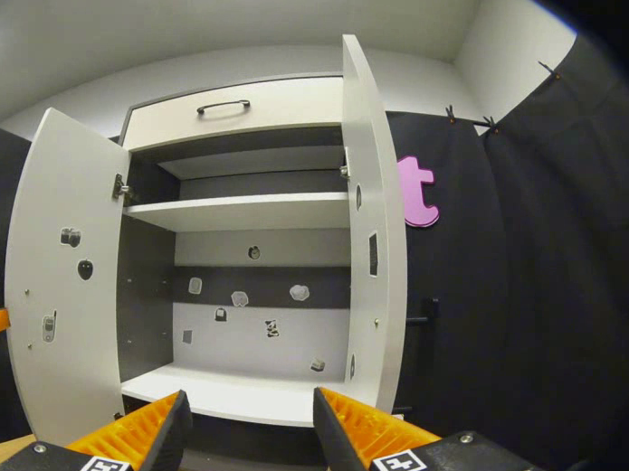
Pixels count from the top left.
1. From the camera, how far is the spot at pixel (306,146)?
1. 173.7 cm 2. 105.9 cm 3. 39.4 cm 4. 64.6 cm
4
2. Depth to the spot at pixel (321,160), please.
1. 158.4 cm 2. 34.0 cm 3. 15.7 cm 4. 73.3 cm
4
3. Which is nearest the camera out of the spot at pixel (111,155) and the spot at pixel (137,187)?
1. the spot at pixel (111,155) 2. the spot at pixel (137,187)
1
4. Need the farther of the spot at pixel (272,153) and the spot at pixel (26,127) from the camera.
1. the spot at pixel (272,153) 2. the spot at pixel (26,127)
2
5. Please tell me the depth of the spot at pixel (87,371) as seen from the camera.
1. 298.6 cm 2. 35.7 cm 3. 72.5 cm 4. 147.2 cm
2
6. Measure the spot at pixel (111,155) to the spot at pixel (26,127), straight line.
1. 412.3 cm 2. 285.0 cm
2
